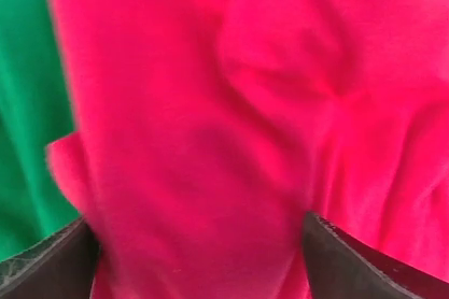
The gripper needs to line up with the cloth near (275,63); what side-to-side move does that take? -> 2.4 centimetres to the right
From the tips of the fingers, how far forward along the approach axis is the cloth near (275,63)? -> 2.8 centimetres
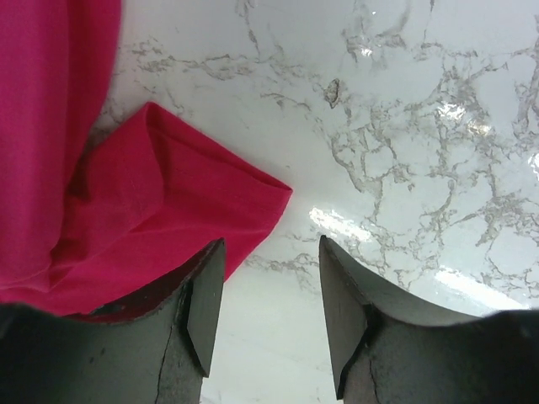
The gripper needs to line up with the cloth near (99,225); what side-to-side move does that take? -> 7.7 centimetres to the left
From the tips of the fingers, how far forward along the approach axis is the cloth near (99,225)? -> 0.6 centimetres
